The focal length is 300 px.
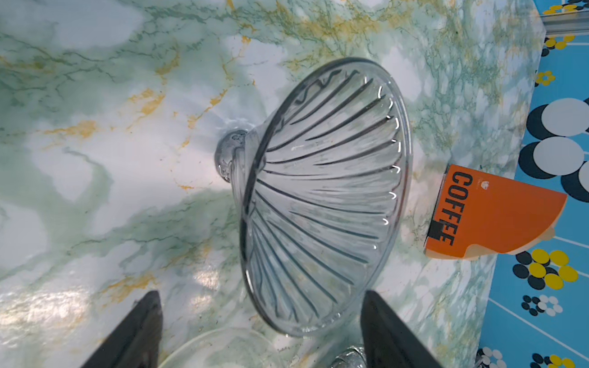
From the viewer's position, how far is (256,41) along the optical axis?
0.177m

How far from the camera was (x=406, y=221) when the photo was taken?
0.386 meters

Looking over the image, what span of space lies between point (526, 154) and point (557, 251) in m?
0.197

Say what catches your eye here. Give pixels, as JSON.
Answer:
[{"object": "clear glass dripper", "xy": [323, 191]}]

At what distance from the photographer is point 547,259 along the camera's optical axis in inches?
29.16

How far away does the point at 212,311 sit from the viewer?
0.209 metres

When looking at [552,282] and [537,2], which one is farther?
[552,282]

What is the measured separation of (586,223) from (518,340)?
0.274 metres

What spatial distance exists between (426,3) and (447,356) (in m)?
0.563

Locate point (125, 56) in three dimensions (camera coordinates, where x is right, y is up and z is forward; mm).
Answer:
(-81, 56, 129)

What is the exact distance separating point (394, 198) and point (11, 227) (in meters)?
0.182

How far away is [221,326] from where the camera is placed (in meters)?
0.218

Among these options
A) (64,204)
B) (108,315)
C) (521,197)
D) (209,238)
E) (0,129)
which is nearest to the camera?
(0,129)

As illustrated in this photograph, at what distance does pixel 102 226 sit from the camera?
144 millimetres

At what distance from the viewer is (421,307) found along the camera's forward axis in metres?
0.480

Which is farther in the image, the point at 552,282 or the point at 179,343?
the point at 552,282

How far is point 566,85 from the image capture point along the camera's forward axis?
0.706m

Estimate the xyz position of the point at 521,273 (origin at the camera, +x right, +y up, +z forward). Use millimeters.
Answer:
(492, -175, 769)
